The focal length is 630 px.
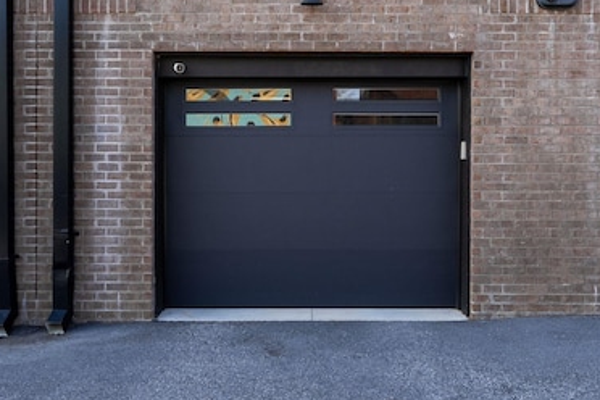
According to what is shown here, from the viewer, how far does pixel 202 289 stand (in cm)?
668

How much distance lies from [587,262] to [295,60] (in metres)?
3.51

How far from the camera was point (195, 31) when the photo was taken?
20.0 ft

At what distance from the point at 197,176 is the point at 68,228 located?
135cm

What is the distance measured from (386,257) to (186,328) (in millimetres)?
2143

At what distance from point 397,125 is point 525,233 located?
1662 mm

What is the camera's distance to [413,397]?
4495 millimetres

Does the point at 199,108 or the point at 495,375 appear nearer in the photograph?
the point at 495,375

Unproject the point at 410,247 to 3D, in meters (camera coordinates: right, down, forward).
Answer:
(1.16, 0.49, 6.62)

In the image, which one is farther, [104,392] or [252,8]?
[252,8]

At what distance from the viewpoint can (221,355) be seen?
17.6 ft

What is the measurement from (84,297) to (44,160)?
4.59ft

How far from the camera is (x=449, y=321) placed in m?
6.25

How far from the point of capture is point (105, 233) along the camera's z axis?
623 centimetres

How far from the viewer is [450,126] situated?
6498 mm

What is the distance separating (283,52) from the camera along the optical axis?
6.19 metres

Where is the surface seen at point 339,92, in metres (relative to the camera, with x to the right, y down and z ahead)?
(0.41, -1.12, 6.49)

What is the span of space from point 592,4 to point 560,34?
0.44 meters

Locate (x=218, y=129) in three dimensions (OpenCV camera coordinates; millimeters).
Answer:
(-847, -735, 6533)

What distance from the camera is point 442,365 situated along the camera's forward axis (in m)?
5.10
